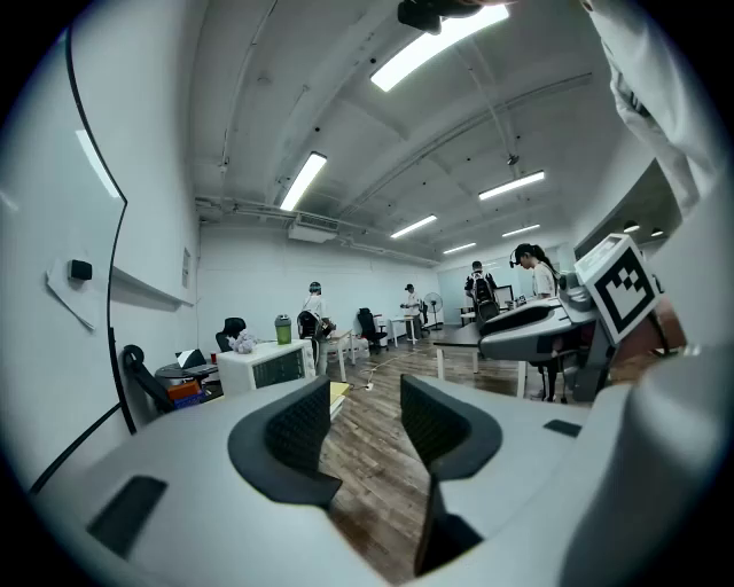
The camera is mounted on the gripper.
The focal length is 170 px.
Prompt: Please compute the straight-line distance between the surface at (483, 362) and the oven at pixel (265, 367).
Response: ~3.05m

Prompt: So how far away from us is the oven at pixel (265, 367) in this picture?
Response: ~0.87m

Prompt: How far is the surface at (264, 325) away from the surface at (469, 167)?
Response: ~5.08m

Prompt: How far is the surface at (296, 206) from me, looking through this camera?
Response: ~2.97m

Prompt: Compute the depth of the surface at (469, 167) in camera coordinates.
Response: ~2.65m

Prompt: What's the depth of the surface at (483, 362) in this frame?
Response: ~2.41m

